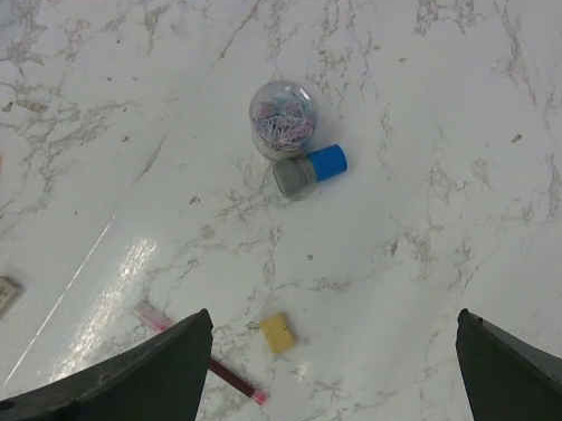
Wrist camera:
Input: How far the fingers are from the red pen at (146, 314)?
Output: I'd put it at 293 millimeters.
